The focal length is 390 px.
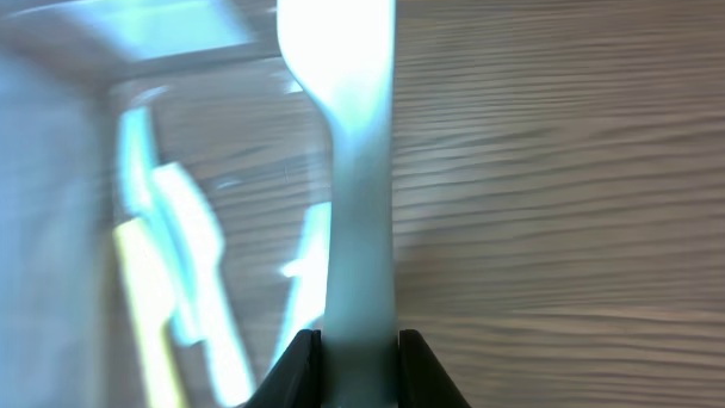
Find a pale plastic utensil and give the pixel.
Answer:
(354, 171)

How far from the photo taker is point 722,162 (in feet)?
0.796

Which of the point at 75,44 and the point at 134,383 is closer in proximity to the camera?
the point at 75,44

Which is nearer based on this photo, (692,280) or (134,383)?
(692,280)

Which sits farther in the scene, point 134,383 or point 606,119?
point 134,383

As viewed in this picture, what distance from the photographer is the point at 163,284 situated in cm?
27.3

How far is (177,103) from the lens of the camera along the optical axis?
28.4 centimetres

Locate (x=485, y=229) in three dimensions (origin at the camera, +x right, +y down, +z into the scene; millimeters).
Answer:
(82, 17, 257)

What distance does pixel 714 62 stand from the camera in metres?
0.246

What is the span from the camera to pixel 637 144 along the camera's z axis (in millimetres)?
249

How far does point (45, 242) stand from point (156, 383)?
13.9cm

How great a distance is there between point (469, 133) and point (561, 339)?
14.7cm

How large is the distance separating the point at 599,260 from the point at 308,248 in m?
0.191

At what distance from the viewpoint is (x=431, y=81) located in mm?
265

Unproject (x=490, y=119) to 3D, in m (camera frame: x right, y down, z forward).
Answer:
(0.086, -0.056, 0.260)

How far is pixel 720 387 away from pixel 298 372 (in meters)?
0.297

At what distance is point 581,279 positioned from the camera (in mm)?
249

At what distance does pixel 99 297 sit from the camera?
11.23 inches
